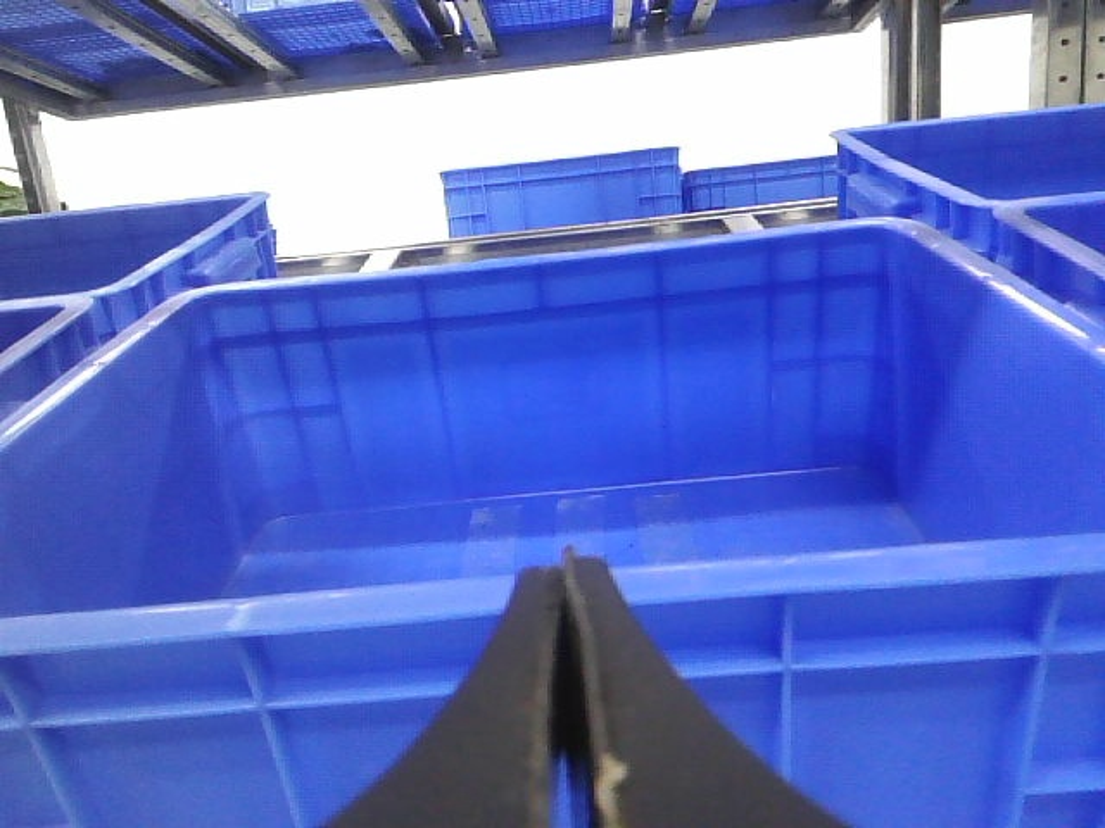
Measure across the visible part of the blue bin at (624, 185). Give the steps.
Physical size: about 43.0 cm
Opposite edges: (447, 205), (678, 180)
Size in the image = sqrt((678 - 447)^2 + (205 - 180)^2) = 232 px
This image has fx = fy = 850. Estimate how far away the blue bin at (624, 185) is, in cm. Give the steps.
Depth = focal length * physical size / size in the image = 850 * 43.0 / 232 = 157.5 cm
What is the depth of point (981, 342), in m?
0.396
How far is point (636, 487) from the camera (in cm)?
55.4
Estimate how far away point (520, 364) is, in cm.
52.2
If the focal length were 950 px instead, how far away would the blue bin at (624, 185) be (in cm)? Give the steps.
Depth = focal length * physical size / size in the image = 950 * 43.0 / 232 = 176.1 cm
